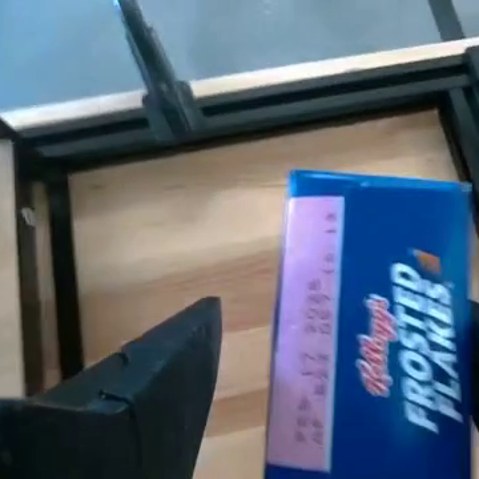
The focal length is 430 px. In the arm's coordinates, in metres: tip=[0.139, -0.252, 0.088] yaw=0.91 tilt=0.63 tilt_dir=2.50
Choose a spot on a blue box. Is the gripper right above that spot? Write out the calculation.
Blue box: pixel (369, 405)
Spot straight below the gripper: (339, 313)
Error right in the picture: about 0.004 m
Error up in the picture: about -0.020 m
Picture right, in the arm's axes = (cos(yaw), sin(yaw)) = (cos(0.91), sin(0.91)) = (0.614, 0.790)
Picture up, in the arm's axes = (-sin(yaw), cos(yaw)) = (-0.790, 0.614)
Move = error right * picture right + error up * picture up = 0.004 * (0.614, 0.790) + (-0.020) * (-0.790, 0.614) = (0.018, -0.009) m
Target = tip + move = (0.139, -0.252) + (0.018, -0.009) = (0.157, -0.261) m
Length of the move = sqrt(0.018^2 + (-0.009)^2) = 0.02012 m
Lined up (within 0.02 m)? 0.02012 >= 0.02, so no
